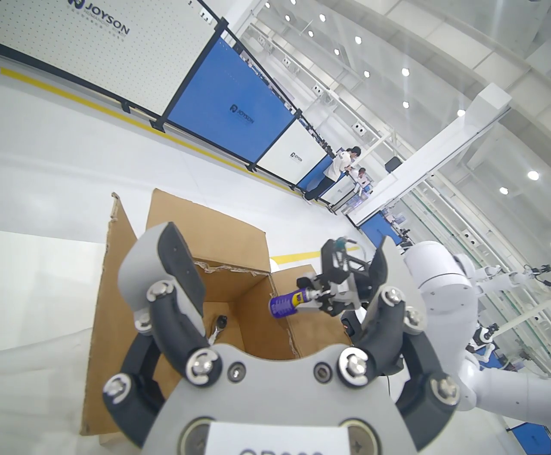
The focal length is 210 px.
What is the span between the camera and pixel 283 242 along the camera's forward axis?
255.2 cm

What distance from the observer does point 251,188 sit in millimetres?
2918

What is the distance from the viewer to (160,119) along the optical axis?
6.789 feet

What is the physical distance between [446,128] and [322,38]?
4977 millimetres

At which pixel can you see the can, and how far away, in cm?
(288, 302), 41.5 cm

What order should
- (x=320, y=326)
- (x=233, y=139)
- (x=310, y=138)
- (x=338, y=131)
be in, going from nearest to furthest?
(x=320, y=326)
(x=233, y=139)
(x=310, y=138)
(x=338, y=131)

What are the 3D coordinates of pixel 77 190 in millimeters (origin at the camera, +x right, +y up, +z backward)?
(-1136, 209, -1086)

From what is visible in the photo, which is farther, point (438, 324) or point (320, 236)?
point (320, 236)

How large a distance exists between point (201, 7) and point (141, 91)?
34.04 inches

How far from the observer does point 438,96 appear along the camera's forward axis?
19.928 ft

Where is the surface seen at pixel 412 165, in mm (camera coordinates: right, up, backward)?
(3965, 1887, -6102)

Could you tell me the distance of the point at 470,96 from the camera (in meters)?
5.667

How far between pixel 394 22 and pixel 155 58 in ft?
26.133

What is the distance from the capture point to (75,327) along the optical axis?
314 mm

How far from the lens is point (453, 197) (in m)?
7.076

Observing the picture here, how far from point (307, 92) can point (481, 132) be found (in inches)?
196.17

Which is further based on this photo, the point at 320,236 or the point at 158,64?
the point at 320,236

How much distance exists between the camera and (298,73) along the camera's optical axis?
6.020 m
